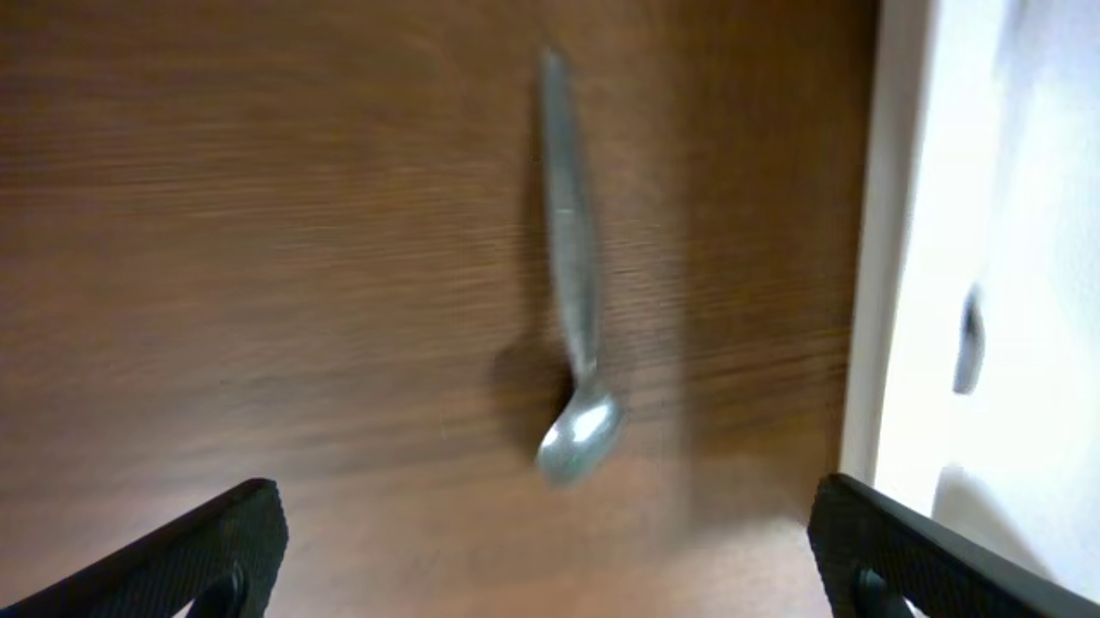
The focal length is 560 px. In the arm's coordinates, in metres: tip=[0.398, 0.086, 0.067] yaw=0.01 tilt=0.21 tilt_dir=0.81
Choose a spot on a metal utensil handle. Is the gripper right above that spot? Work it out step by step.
Metal utensil handle: pixel (571, 224)
Spot straight below the gripper: (510, 344)
Offset right in the picture ≈ 0.018 m
Offset up in the picture ≈ 0.036 m
Picture right, in the arm's axes = (cos(yaw), sin(yaw)) = (cos(0.01), sin(0.01)) = (1.000, 0.010)
Picture up, in the arm's axes = (-sin(yaw), cos(yaw)) = (-0.010, 1.000)
Move = offset right × picture right + offset up × picture up = 0.018 × (1.000, 0.010) + 0.036 × (-0.010, 1.000) = (0.018, 0.036) m
Goal = tip + move = (0.398, 0.086) + (0.018, 0.036) = (0.416, 0.122) m
Distance to move = √(0.018² + 0.036²) = 0.040 m
Lined up (within 0.02 m)? 0.040 ≥ 0.02, so no
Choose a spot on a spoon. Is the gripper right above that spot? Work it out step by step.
Spoon: pixel (578, 440)
Spot straight below the gripper: (510, 344)
Offset right in the picture ≈ 0.022 m
Offset up in the picture ≈ -0.033 m
Picture right, in the arm's axes = (cos(yaw), sin(yaw)) = (cos(0.01), sin(0.01)) = (1.000, 0.010)
Picture up, in the arm's axes = (-sin(yaw), cos(yaw)) = (-0.010, 1.000)
Move = offset right × picture right + offset up × picture up = 0.022 × (1.000, 0.010) + (-0.033) × (-0.010, 1.000) = (0.022, -0.033) m
Goal = tip + move = (0.398, 0.086) + (0.022, -0.033) = (0.420, 0.053) m
Distance to move = √(0.022² + (-0.033)²) = 0.040 m
Lined up (within 0.02 m)? 0.040 ≥ 0.02, so no
